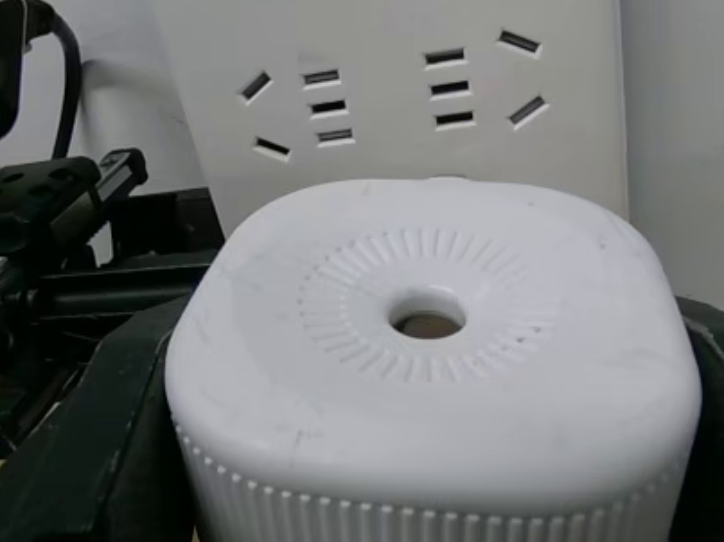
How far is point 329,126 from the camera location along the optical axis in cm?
12.6

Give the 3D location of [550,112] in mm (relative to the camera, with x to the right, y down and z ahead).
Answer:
(34, -29, 126)

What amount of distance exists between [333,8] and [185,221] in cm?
9.1

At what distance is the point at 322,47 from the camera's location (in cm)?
11.8

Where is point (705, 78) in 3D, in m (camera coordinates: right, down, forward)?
(0.071, -0.040, 0.143)

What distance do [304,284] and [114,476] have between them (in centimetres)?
3.1

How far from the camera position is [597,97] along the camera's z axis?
12.6cm

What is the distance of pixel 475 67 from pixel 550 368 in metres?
0.068

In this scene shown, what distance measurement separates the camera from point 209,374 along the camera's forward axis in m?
0.069

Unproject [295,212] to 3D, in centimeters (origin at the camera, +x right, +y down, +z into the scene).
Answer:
(-0.9, -0.8, 9.4)

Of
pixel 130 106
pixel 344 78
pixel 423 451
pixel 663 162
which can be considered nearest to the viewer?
pixel 423 451

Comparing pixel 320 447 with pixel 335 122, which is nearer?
pixel 320 447

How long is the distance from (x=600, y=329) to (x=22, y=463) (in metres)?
0.057

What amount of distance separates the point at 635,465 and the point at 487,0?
81 millimetres

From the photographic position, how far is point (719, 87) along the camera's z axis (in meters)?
0.144

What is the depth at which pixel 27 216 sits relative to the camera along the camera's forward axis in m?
0.160

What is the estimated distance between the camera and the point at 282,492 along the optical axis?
0.206 ft

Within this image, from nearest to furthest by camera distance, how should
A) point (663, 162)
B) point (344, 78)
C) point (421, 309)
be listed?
point (421, 309), point (344, 78), point (663, 162)

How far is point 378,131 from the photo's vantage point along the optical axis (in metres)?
0.126

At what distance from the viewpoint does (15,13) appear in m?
0.164

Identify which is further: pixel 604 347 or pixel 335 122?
pixel 335 122

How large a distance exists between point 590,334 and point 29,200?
14.4cm

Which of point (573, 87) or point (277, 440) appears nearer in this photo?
point (277, 440)
